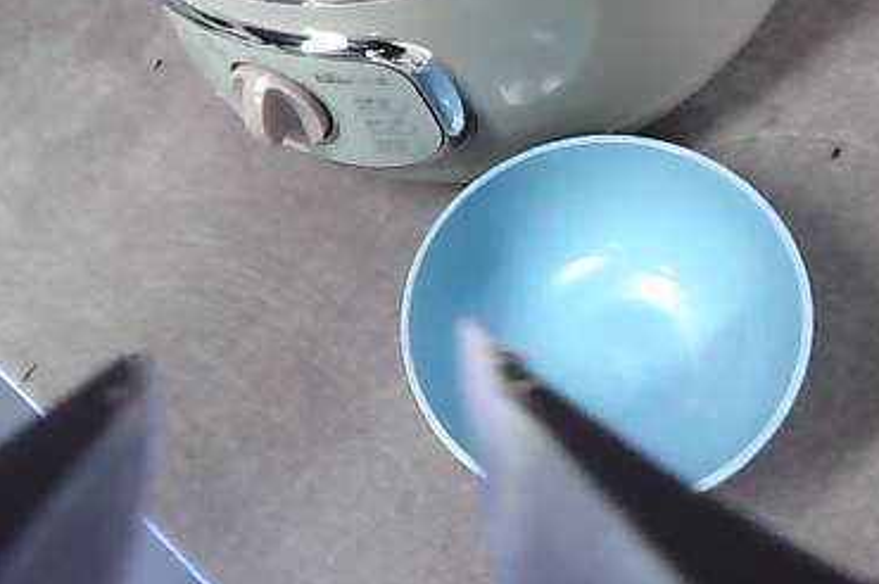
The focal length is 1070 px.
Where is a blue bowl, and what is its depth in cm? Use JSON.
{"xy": [618, 259], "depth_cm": 36.7}
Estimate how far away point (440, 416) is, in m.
0.338
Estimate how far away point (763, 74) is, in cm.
39.8
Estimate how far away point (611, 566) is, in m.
0.090
